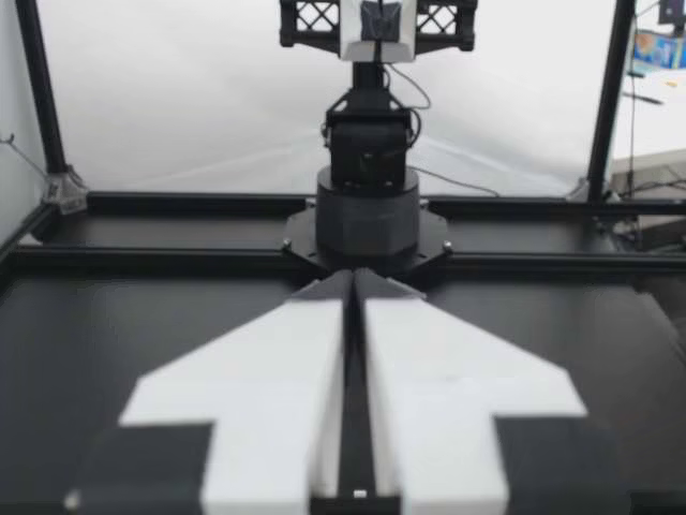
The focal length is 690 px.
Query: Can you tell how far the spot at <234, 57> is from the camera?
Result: 964 mm
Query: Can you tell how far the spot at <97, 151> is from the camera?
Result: 975 mm
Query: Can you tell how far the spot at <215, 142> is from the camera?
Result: 1018 mm
